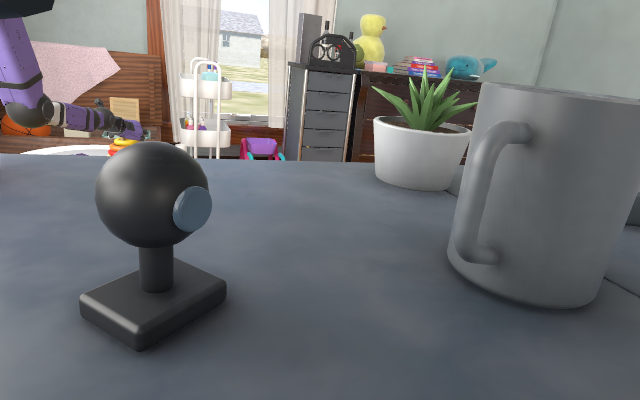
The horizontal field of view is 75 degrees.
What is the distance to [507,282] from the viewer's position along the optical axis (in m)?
0.223

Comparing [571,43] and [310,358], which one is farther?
[571,43]

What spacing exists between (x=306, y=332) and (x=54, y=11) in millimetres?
2805

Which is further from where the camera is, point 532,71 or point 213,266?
point 532,71

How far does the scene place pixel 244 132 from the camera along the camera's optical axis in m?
2.869

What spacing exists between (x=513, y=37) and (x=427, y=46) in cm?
79.9

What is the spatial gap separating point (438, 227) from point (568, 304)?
0.114 meters

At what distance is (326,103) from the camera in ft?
7.811

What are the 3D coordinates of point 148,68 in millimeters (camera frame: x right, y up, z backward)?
(-1016, 779, -2455)

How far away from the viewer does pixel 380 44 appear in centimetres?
261.3

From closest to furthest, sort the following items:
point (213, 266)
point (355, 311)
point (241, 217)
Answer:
point (355, 311)
point (213, 266)
point (241, 217)

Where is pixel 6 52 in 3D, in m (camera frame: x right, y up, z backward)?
(-0.677, 0.319, -0.896)

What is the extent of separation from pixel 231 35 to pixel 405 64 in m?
38.644

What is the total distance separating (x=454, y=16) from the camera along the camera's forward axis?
3111mm

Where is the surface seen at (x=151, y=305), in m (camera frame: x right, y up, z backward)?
(-0.069, -0.043, -0.171)

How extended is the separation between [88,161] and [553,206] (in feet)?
1.239

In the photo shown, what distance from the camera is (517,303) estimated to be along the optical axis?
22.6 cm

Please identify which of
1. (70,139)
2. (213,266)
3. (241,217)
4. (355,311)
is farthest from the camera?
(70,139)

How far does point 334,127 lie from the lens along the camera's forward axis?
2449mm

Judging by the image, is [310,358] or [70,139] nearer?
[310,358]

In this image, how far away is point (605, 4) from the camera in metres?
3.002

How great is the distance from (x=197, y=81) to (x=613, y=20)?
114.76 inches

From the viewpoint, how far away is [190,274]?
19.6 centimetres
